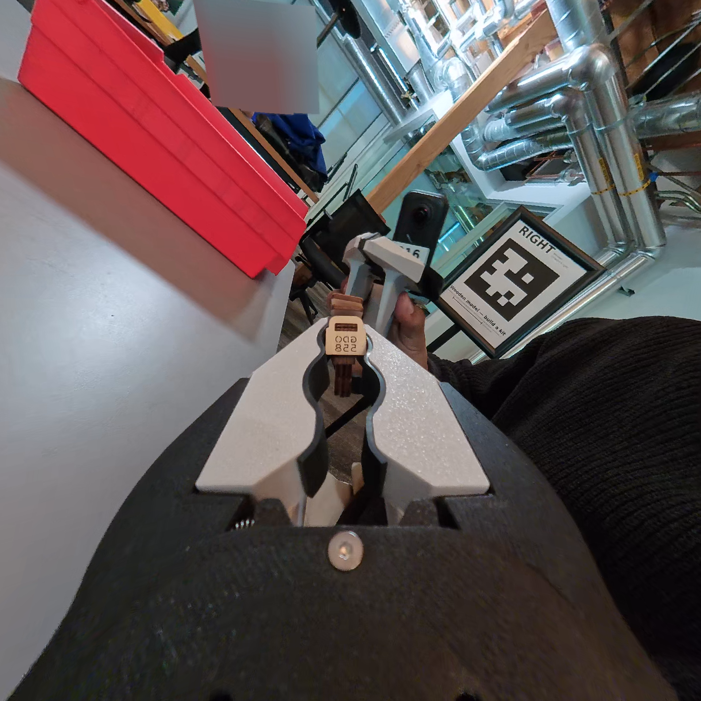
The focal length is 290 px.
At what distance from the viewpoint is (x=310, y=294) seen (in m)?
3.385

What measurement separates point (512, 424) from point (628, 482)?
0.114 metres

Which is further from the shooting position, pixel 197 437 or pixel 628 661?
pixel 197 437

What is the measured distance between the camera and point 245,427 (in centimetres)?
7.8

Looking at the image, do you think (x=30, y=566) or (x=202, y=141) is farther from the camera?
(x=202, y=141)

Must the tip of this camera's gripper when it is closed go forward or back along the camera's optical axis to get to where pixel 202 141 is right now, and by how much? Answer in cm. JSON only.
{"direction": "forward", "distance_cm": 14.7}

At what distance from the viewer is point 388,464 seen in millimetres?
70

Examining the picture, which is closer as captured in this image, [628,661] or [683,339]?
[628,661]

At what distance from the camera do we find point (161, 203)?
33.6 centimetres

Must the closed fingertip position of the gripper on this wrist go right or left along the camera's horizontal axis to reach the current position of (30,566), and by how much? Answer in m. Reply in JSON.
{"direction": "left", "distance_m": 0.101}

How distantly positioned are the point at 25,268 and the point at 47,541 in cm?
14.4

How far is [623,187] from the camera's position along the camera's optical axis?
214.4 cm

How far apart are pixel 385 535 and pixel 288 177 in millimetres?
1752

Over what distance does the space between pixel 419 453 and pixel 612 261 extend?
3501 millimetres

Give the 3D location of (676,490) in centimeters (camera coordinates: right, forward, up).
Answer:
(20.3, 18.3, -8.8)

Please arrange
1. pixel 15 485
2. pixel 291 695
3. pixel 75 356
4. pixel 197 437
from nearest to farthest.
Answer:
1. pixel 291 695
2. pixel 197 437
3. pixel 15 485
4. pixel 75 356

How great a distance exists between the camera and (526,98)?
7.477 ft

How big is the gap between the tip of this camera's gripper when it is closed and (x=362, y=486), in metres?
0.268

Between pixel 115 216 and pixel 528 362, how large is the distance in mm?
458

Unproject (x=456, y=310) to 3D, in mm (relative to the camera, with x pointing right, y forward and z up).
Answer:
(281, 777, 105)

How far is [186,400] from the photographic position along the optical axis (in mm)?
181

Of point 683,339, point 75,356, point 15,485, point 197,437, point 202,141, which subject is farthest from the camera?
point 202,141

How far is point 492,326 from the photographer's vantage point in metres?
0.744

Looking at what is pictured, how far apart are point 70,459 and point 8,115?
0.301 meters

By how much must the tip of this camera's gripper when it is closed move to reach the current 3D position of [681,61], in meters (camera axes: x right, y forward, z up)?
(2.189, 1.790, 1.892)

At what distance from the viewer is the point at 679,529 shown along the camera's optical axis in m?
0.168

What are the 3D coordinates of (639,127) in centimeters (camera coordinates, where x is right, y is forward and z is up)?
(194.6, 198.0, 150.1)
